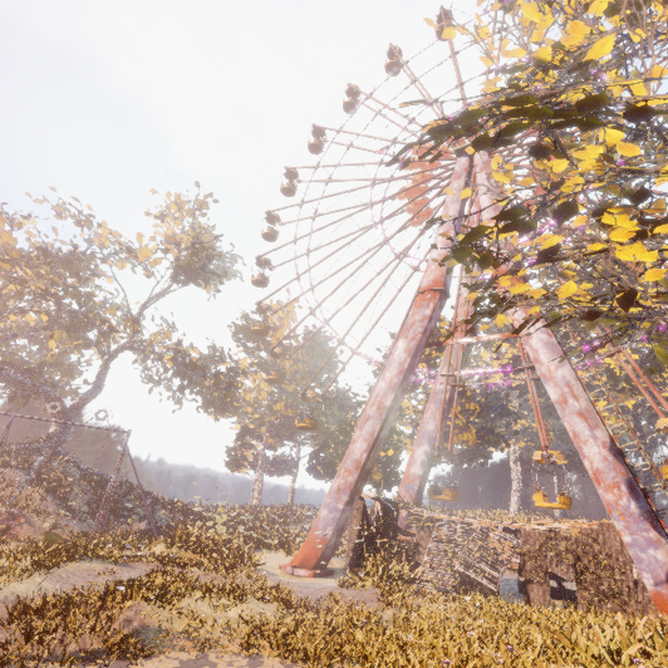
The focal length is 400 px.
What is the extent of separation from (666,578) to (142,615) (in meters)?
15.6

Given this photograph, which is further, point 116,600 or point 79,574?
point 79,574

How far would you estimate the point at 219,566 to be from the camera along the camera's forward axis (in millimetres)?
15812

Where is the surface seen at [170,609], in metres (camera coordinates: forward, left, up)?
(10.72, 4.31, -7.33)

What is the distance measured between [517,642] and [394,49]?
4736 cm

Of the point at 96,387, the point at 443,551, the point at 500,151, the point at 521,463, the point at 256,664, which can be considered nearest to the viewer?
the point at 256,664

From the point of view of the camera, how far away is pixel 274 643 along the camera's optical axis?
9.70m

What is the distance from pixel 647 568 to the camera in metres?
12.7

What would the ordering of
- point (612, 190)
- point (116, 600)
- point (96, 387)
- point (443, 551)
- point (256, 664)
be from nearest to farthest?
point (612, 190) → point (256, 664) → point (116, 600) → point (443, 551) → point (96, 387)

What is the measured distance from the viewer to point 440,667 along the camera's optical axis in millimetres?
8746

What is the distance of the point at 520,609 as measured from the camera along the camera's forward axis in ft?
44.3

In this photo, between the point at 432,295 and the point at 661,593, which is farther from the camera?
the point at 432,295

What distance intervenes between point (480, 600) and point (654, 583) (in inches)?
231

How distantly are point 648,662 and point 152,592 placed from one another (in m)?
12.7

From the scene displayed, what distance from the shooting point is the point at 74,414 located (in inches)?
1493

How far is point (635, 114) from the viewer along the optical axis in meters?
5.32

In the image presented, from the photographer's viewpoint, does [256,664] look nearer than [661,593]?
Yes

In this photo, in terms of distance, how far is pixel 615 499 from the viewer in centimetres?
1395

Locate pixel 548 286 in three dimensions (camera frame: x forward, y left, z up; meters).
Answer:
(9.15, -5.02, 1.08)

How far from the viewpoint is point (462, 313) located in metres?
28.0

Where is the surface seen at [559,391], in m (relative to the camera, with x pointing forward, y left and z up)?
(16.79, -9.76, -2.49)

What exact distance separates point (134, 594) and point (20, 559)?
189 inches

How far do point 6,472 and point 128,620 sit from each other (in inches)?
1065
